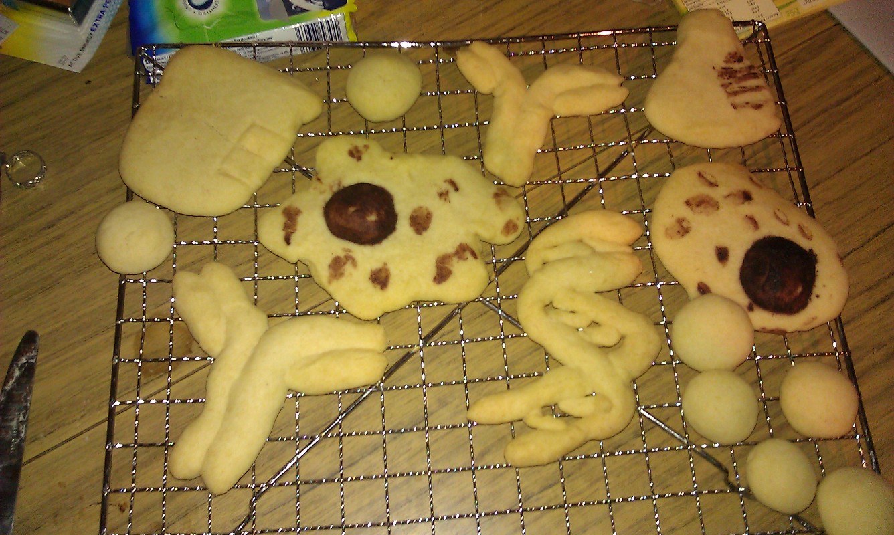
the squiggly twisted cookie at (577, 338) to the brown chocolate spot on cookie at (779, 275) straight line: 113 millimetres
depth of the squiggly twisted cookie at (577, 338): 426 millimetres
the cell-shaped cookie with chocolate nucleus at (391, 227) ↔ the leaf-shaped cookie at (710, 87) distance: 203 millimetres
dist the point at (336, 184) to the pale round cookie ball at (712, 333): 211 millimetres
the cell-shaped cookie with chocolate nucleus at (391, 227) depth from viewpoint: 429 millimetres
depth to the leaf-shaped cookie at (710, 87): 470 millimetres
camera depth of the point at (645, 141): 473 millimetres
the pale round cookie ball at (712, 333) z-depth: 420 millimetres
